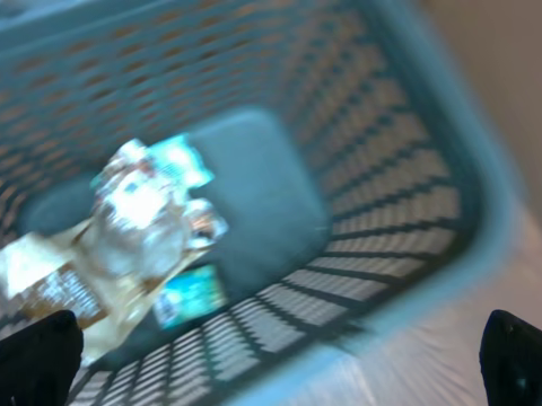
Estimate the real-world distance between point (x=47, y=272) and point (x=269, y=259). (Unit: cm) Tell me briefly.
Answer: Roughly 24.9 cm in a straight line.
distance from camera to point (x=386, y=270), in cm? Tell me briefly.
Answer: It's roughly 30.5 cm from the lens.
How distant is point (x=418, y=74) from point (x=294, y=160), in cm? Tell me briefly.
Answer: Close to 24.4 cm.
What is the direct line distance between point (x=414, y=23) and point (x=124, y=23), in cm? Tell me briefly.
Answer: I'd say 21.3 cm.
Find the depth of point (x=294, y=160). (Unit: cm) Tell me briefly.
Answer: 50.4 cm, roughly.
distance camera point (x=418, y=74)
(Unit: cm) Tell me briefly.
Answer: 27.6 cm.
